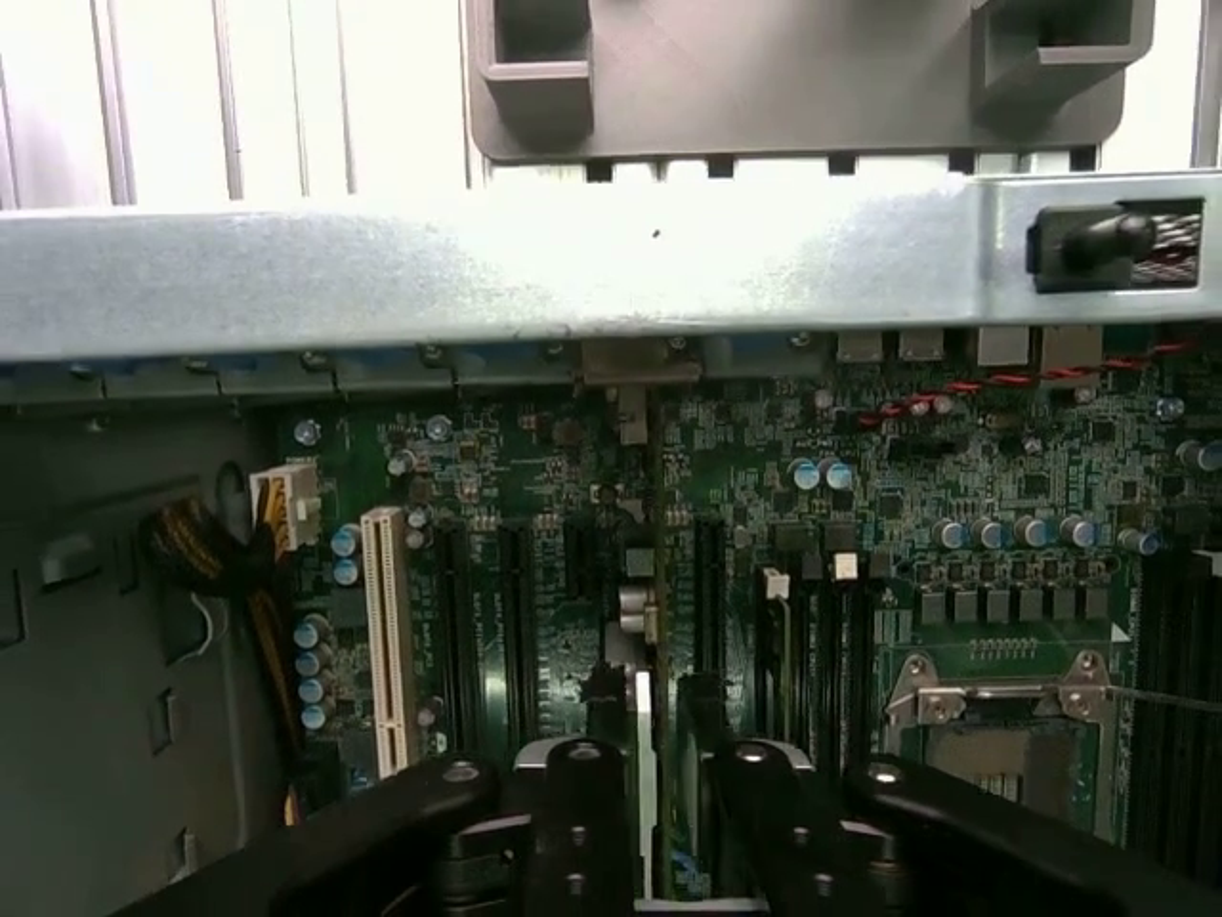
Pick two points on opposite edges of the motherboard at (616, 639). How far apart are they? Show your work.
Actual size ≈ 27.6 cm
Edge pixels: (296, 667), (1147, 595)
Size in pixels = √((1147 - 296)² + (667 - 595)²) = 854 px
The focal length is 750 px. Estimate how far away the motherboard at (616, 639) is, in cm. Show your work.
Distance = focal length · actual size / size in pixels = 750 · 27.6 / 854 = 24.2 cm
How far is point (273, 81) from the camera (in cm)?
24.8
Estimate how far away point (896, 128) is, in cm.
24.4
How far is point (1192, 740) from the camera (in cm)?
24.6
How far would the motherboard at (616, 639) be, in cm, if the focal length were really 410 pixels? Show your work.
Distance = focal length · actual size / size in pixels = 410 · 27.6 / 854 = 13.3 cm
